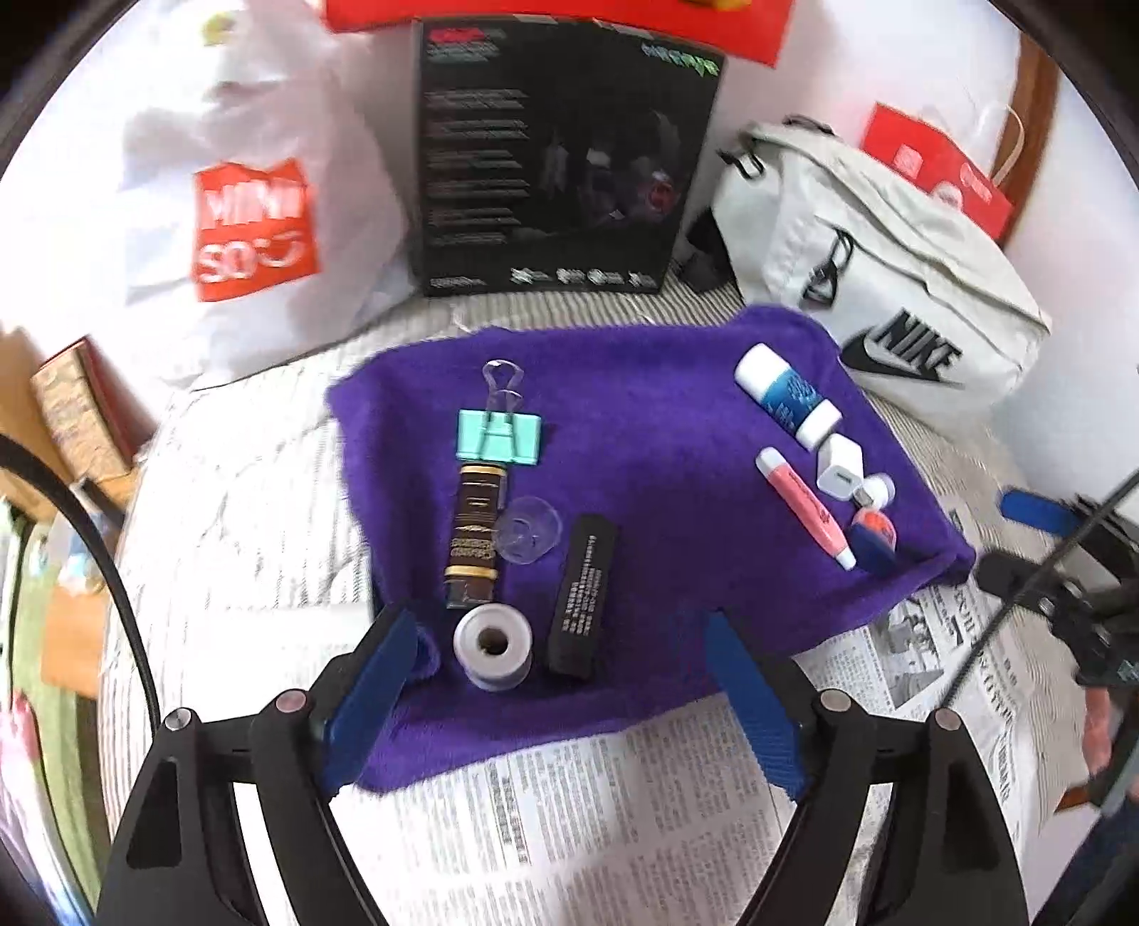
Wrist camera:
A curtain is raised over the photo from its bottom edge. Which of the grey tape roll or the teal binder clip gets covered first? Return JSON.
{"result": "the grey tape roll"}
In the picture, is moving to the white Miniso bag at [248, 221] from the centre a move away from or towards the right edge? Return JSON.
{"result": "away from"}
